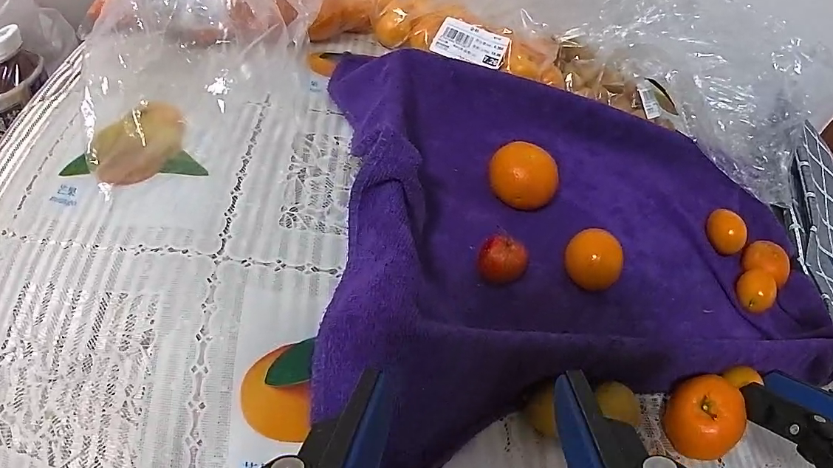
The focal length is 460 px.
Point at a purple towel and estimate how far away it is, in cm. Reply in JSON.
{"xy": [457, 345], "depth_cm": 15.1}
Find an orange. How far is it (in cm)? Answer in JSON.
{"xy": [703, 421], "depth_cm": 18.4}
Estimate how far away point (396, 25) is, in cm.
33.0
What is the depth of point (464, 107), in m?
0.289
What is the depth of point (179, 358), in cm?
14.4
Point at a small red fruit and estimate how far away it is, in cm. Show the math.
Position in the image: (502, 257)
Endpoints: (490, 283), (513, 238)
Apparent size = sqrt((513 - 490)^2 + (283 - 238)^2) = 51 px
Physical size: about 2.3 cm
Depth = focal length * physical size / apparent size = 460 * 2.3 / 51 = 20.7 cm
